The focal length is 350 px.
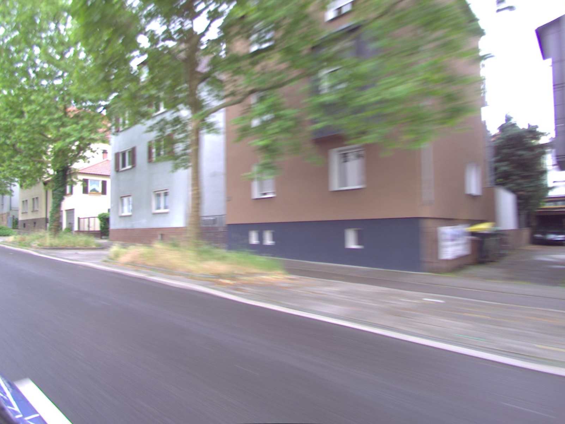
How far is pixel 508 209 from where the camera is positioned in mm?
18997

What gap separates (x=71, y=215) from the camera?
3252 cm

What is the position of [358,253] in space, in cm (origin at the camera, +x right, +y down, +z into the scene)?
(266, 139, 1227)

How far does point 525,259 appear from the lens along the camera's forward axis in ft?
50.1

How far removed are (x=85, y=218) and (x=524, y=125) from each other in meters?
34.5

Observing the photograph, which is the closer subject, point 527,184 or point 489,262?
point 489,262

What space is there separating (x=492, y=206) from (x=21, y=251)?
870 inches

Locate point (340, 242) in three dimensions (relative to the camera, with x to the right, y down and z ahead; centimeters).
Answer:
(210, 109, 1275)

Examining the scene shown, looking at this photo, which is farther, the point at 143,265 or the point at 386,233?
the point at 386,233

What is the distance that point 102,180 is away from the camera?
33.1 metres

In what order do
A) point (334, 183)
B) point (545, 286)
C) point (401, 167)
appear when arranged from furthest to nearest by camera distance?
1. point (334, 183)
2. point (401, 167)
3. point (545, 286)

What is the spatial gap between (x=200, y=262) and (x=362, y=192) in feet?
20.3

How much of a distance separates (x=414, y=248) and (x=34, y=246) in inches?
647

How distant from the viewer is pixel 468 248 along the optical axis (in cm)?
1196

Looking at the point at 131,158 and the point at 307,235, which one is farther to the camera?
the point at 131,158

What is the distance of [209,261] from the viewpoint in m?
8.71

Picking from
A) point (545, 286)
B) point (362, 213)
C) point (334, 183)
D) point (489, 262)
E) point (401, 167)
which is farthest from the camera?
point (489, 262)

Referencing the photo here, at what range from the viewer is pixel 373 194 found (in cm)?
1187

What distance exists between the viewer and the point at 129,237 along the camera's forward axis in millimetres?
23780

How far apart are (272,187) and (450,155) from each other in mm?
7201

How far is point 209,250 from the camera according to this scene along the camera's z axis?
9.34 metres

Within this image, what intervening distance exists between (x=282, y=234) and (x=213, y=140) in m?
9.44

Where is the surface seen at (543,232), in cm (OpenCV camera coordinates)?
(1795, 139, 2424)
